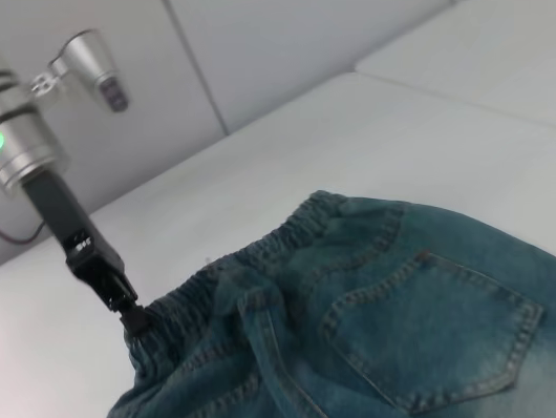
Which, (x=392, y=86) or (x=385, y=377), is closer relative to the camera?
(x=385, y=377)

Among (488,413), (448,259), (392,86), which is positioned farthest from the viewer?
(392,86)

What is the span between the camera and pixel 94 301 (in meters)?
0.657

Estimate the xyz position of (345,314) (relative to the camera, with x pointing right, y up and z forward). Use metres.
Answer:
(0.049, -0.077, 0.458)

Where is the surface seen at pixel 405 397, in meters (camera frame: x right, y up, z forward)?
(0.078, -0.116, 0.388)

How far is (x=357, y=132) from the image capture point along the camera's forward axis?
2.370ft

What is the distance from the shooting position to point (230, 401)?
0.444m

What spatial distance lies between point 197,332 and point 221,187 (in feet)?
0.888

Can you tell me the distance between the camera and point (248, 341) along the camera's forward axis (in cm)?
47.7

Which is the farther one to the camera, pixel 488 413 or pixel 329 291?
pixel 329 291

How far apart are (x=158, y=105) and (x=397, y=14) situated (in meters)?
0.362

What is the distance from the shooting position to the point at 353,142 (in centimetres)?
70.7

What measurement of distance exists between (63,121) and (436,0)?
0.544 m

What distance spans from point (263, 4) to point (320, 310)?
492 millimetres

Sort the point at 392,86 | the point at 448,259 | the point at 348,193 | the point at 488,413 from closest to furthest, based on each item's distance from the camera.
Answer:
the point at 488,413, the point at 448,259, the point at 348,193, the point at 392,86

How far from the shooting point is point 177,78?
823 mm

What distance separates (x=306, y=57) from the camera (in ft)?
2.898

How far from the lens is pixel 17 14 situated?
725mm

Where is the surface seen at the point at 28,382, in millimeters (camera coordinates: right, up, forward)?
(-228, -159, 587)

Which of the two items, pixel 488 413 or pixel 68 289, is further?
pixel 68 289

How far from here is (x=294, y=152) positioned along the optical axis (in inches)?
29.39

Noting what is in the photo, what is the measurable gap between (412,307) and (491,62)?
1.300 feet

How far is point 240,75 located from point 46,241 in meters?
0.337
